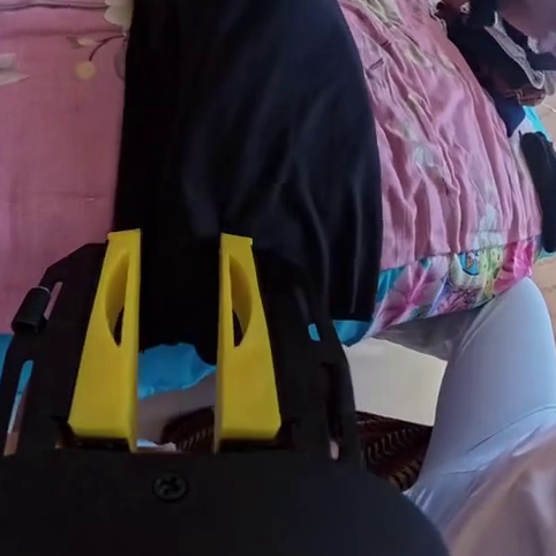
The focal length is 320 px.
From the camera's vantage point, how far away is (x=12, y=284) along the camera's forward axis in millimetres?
144

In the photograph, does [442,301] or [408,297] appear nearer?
[408,297]

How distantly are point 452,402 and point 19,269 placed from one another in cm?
52.3

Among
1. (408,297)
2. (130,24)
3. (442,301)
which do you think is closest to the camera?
(130,24)

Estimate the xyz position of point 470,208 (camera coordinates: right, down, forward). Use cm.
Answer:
(27.2, -8.5, 42.0)

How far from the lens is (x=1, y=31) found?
0.130 metres

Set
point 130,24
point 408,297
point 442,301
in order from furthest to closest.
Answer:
1. point 442,301
2. point 408,297
3. point 130,24

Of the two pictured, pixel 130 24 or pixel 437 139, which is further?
pixel 437 139

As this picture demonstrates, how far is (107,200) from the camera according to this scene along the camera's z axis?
173 millimetres

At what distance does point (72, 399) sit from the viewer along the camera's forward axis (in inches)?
2.33

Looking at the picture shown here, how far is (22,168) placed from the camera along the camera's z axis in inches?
5.62

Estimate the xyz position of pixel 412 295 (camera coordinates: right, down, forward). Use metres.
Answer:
(0.160, 0.024, 0.382)

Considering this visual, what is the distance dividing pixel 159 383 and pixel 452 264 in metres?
0.371

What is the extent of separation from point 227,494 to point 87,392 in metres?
0.037

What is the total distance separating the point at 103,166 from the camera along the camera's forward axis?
0.171 meters

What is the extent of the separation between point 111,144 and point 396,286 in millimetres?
306

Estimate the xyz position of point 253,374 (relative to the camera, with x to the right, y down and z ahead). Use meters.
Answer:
(-0.005, 0.023, 0.077)

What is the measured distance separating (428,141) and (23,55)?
442 millimetres

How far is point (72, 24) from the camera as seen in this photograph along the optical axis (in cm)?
16.1

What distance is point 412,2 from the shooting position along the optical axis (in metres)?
0.524

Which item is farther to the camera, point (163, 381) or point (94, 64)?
point (163, 381)

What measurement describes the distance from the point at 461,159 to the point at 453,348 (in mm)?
300

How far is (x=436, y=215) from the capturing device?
0.363 meters
